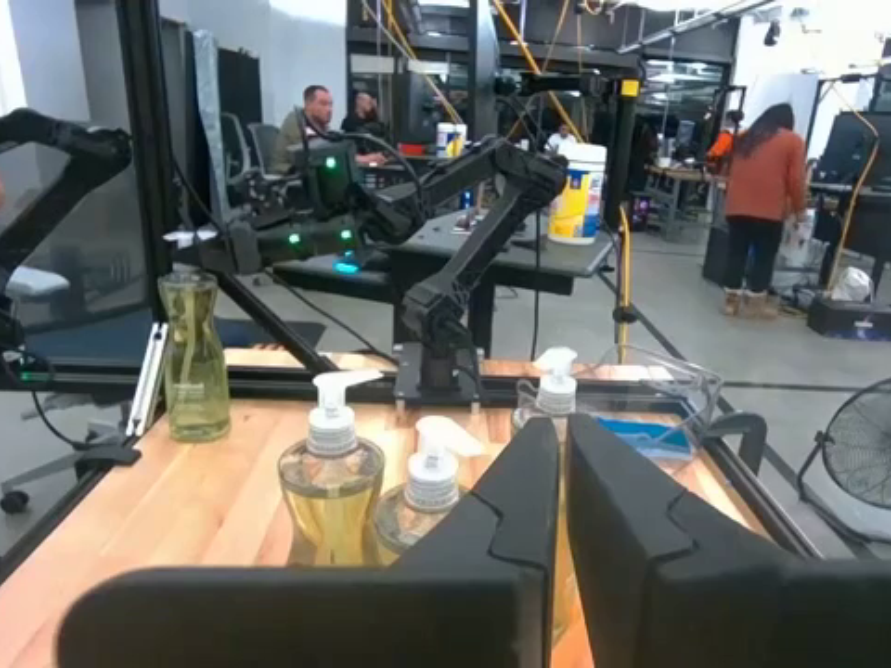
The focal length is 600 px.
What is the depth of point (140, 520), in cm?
59.0
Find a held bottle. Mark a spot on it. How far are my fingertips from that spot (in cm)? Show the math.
Where the fingertips would meet: at (563, 440), depth ≈ 10.9 cm
Held bottle: at (193, 357), depth ≈ 70.8 cm
Ahead = object depth - fingertip depth = 70.8 - 10.9 = 59.9 cm
Right of the fingertips ≈ -37.8 cm
Down from the fingertips ≈ 0.4 cm
Straight-line distance = √(ahead² + right² + down²) = √(59.9² + (-37.8)² + 0.4²) = 70.8 cm
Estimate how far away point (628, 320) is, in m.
1.469
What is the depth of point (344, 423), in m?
0.352
